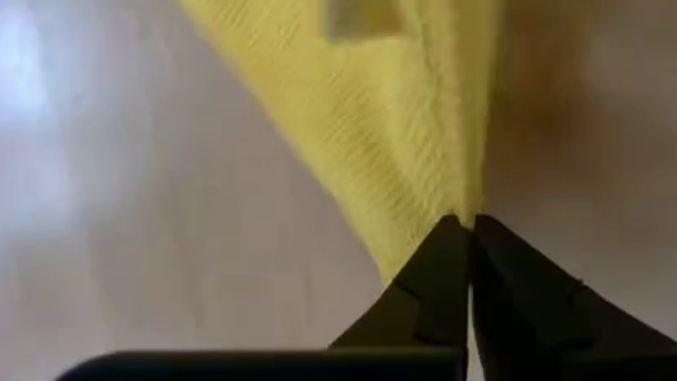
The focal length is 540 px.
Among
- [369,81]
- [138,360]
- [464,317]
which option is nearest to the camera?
[138,360]

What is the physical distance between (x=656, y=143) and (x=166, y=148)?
0.423 feet

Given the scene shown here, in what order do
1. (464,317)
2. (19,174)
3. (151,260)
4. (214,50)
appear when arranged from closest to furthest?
(464,317) < (214,50) < (151,260) < (19,174)

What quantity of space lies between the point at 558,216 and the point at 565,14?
0.130 feet

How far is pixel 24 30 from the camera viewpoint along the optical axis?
184mm

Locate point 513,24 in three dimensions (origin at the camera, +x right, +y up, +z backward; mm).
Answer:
(34, 32, -98)

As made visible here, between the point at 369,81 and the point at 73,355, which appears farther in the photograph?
the point at 73,355

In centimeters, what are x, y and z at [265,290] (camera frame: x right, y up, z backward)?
(-2.0, -2.8, -15.6)

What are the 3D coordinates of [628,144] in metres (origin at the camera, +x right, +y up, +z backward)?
(0.054, 0.008, -0.093)

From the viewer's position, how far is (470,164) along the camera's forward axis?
0.11m

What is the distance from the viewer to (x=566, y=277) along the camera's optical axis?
7.3cm

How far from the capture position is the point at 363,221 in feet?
0.42

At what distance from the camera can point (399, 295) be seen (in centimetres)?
7.1

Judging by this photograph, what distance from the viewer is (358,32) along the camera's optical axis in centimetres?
11.4

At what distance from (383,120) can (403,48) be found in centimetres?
1.6

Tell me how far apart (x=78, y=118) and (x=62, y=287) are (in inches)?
2.76

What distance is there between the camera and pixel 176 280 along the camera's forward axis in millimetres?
177

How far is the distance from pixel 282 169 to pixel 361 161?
2.6 centimetres

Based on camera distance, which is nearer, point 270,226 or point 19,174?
point 270,226

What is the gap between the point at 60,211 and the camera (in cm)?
20.2

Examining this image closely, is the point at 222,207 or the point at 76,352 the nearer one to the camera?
the point at 222,207

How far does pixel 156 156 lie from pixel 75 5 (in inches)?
2.02

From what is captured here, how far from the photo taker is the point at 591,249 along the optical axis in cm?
10.2
